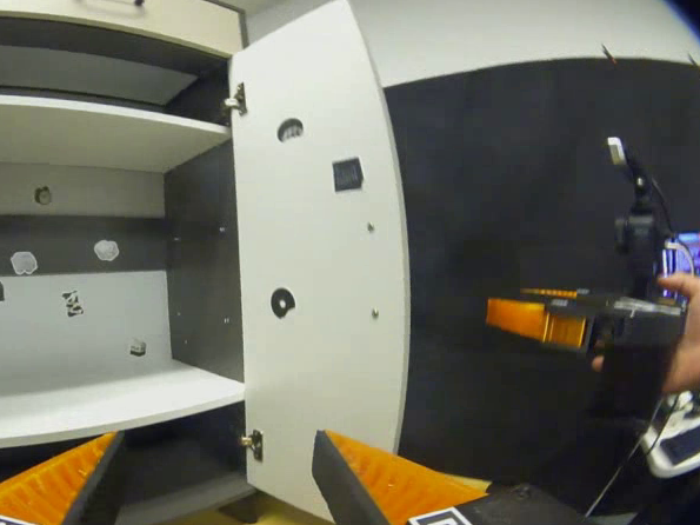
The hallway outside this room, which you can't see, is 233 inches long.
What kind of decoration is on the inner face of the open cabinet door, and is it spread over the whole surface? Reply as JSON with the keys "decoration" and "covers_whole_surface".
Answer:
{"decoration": "a few separate dark sticker-like patches", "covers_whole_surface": false}
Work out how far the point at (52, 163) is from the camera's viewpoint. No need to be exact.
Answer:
Depth: 48 centimetres.
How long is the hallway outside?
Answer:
The hallway outside is 233 inches long.
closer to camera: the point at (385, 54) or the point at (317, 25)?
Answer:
It's the point at (317, 25).
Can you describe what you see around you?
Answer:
I'm facing an open cabinet with pale shelves, and its door has swung out to the right with a few patches stuck on it. My gripper's jaws are at the bottom of the view. On the right, someone's hand is holding another gripper-like device in front of a dark backdrop.
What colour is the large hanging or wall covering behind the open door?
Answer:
Black
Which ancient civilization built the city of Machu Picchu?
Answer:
Machu Picchu was built by the Inca civilization in the 15th century.
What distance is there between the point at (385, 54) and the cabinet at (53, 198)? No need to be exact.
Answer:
Just about 155 centimetres.
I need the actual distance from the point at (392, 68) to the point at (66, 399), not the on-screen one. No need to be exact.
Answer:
About 173 centimetres.
